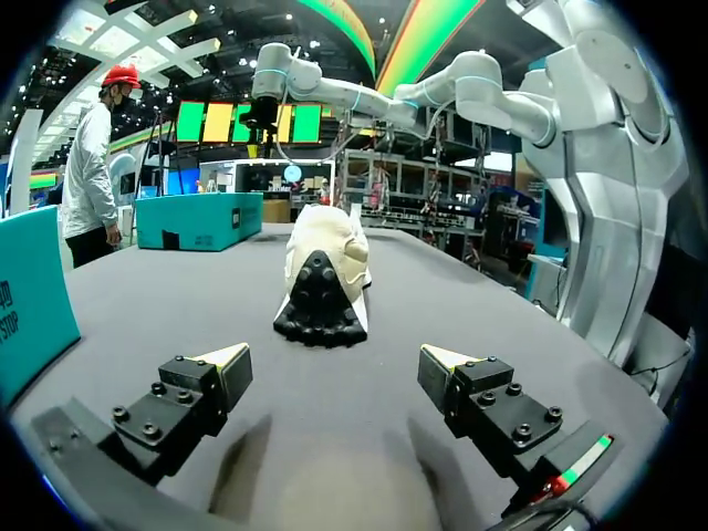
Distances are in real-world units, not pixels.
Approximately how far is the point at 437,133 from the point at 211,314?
9.089 feet

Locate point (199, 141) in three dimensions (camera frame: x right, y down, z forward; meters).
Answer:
(-3.282, -2.771, 3.944)

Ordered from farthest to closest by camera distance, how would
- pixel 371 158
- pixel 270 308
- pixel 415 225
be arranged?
pixel 415 225, pixel 371 158, pixel 270 308

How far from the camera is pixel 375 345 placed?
0.211 m

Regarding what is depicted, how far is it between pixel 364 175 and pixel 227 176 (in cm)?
402.2

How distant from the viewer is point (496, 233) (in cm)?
366.2

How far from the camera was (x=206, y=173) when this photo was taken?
4.620 m

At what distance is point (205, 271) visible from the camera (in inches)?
14.45

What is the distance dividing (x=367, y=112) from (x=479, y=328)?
783 millimetres

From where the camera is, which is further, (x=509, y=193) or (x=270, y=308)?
(x=509, y=193)

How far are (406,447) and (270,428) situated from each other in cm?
8.2

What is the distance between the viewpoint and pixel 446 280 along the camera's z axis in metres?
0.414

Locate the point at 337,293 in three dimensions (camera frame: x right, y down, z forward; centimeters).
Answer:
(-0.7, 2.4, 19.6)

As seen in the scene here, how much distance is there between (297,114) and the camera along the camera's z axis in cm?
427.2

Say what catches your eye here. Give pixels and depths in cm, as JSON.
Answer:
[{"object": "shoe", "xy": [323, 267], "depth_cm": 18.8}]

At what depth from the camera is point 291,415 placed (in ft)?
0.407

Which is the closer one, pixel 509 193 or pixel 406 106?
pixel 406 106

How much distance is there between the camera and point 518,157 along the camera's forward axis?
10.782 feet
